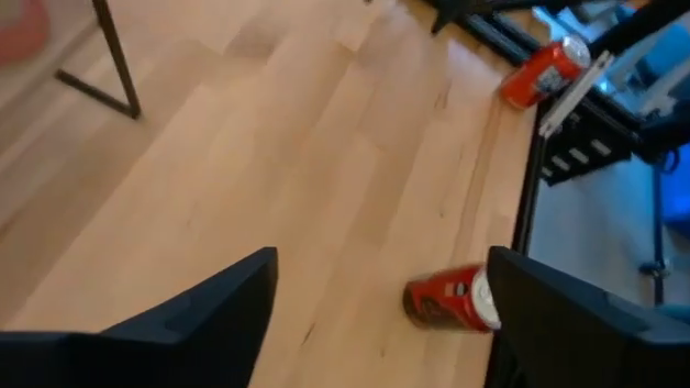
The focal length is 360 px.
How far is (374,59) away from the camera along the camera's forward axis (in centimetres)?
52.6

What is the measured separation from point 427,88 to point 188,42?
13.34 inches

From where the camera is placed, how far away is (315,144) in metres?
0.446

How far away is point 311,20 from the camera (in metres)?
0.505

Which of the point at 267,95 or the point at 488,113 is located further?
the point at 488,113

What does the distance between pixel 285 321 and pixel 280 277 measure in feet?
0.148

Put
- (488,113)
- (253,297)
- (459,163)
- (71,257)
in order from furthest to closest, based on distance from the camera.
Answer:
(488,113), (459,163), (71,257), (253,297)

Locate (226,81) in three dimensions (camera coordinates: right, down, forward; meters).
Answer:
(-0.141, -0.134, 0.427)

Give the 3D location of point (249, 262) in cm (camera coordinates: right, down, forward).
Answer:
(-2.5, 1.8, 9.2)

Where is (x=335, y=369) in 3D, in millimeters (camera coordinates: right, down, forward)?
(-10, 185, 370)

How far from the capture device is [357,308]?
15.75 inches

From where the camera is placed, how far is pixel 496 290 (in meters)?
0.100

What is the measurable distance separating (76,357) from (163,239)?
34.6 cm

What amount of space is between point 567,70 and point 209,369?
1.992ft

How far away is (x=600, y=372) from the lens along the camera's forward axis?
6.3 cm

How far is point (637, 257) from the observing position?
192.7 centimetres

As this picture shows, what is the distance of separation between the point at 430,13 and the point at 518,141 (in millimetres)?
262

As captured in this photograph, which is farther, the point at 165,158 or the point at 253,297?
the point at 165,158

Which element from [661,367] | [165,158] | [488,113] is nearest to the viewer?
[661,367]

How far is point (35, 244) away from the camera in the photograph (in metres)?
0.310

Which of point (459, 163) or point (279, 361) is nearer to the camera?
point (279, 361)

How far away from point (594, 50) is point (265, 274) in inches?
27.28

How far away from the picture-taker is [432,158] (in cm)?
50.8
